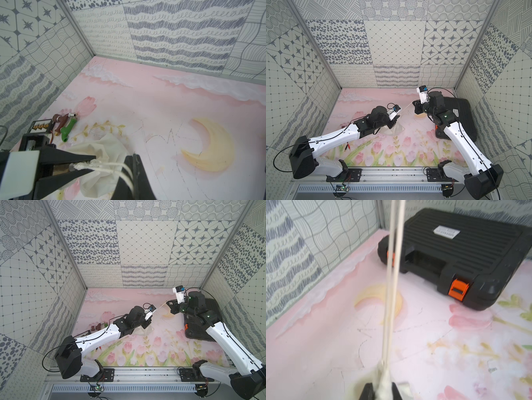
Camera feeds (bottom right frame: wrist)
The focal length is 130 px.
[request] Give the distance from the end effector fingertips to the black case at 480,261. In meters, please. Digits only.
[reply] 0.372
